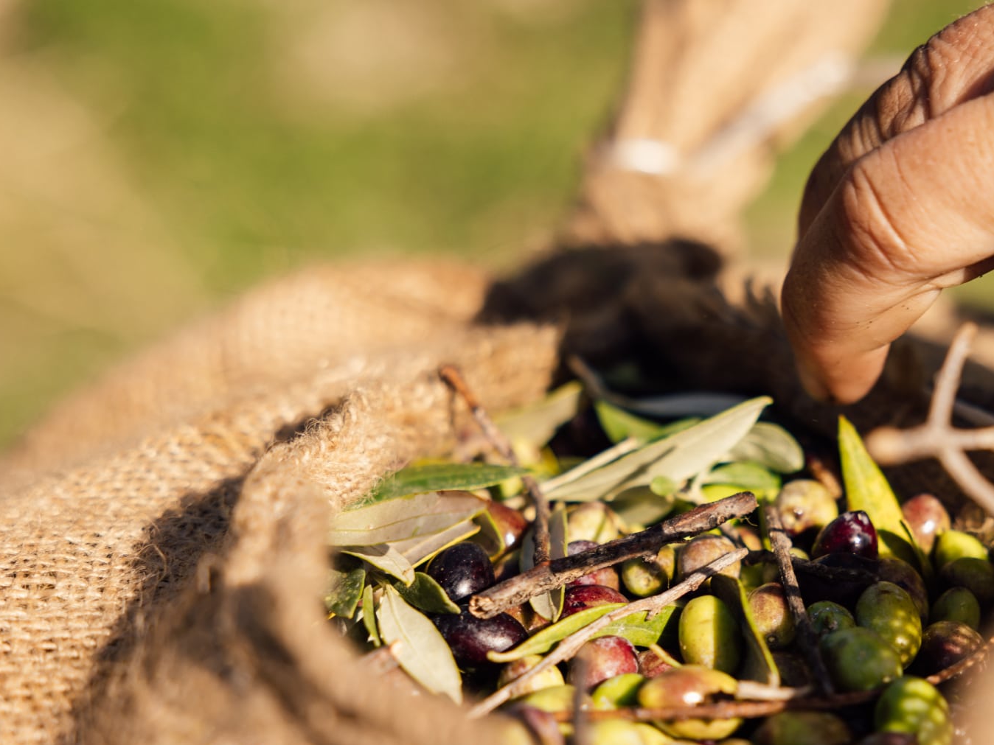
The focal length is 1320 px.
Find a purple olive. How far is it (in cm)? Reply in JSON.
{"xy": [478, 637], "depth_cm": 27.4}
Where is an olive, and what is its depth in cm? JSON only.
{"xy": [690, 695], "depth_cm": 25.9}
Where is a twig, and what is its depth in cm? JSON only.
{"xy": [611, 554], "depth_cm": 28.7}
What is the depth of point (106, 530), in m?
0.299
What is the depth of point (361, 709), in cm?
21.3
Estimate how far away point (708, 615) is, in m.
0.284
